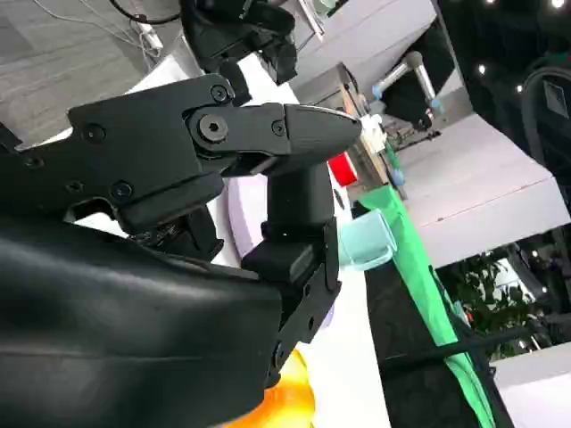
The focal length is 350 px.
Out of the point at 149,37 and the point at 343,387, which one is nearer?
the point at 343,387

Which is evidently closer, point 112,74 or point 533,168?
point 112,74

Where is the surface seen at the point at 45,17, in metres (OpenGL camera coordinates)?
(-0.851, 0.712, -1.231)

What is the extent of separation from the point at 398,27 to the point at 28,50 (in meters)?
2.22

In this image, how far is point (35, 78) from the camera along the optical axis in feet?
3.57

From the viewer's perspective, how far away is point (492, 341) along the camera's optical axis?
715mm

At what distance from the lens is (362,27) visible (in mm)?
2403

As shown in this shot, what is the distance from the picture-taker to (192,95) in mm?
75

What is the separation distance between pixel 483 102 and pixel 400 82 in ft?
6.97

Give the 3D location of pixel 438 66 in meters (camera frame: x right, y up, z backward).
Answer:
(1.163, 1.151, -2.639)

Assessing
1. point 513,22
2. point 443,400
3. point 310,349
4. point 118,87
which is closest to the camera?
point 310,349

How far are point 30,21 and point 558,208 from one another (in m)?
3.22

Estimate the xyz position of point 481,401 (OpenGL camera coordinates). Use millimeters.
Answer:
(424, -401, -749)

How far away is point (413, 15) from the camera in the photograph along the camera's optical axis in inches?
93.76

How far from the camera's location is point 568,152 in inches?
139.22

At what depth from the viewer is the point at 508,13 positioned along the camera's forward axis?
10.933 feet

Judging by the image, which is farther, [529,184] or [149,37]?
[529,184]

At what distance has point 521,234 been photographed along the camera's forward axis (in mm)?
2688

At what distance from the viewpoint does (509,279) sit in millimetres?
4242

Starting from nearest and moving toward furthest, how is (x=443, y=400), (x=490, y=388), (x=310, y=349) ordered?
(x=310, y=349) → (x=443, y=400) → (x=490, y=388)

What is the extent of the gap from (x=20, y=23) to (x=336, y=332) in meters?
1.39

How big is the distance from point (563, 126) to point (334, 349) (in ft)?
13.60

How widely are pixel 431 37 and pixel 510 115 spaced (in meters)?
2.14
